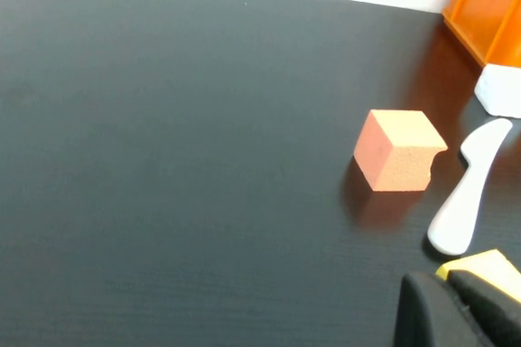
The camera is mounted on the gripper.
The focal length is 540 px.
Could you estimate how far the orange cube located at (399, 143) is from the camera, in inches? Roughly 12.8 in.
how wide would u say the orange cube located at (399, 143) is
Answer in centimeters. Roughly 5.3 cm.
